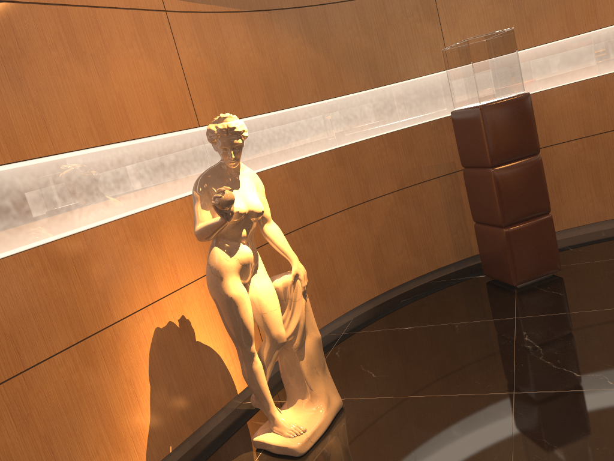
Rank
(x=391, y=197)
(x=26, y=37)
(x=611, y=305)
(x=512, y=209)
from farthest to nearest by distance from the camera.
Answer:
(x=391, y=197)
(x=512, y=209)
(x=611, y=305)
(x=26, y=37)

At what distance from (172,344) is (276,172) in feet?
5.06

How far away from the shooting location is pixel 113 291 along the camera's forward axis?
2.84 m

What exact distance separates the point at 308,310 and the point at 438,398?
90cm

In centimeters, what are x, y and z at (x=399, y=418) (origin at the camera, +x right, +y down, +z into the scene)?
(51, 104, 295)

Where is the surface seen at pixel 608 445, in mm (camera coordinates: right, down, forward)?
(1323, 941, 2335)

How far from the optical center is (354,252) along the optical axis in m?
4.55

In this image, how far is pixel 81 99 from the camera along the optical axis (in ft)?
9.23

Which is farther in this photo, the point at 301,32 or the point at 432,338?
the point at 301,32

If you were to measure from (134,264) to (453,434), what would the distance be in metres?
1.92

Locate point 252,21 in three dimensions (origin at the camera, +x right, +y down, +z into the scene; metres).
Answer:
(-0.41, -1.55, 3.95)

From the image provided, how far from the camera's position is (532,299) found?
159 inches

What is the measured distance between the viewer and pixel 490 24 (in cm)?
481

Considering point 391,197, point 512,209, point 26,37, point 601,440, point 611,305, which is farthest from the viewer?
point 391,197

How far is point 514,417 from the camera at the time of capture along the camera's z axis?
8.85 feet

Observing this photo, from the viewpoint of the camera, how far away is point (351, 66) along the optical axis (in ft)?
14.8

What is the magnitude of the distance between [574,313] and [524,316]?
1.05 feet

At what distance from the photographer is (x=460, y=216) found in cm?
502

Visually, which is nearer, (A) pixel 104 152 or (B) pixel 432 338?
(A) pixel 104 152

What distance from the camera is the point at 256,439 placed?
2988 millimetres

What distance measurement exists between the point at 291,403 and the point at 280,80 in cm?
238

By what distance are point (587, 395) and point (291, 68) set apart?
3007mm

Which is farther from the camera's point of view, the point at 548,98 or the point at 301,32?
the point at 548,98
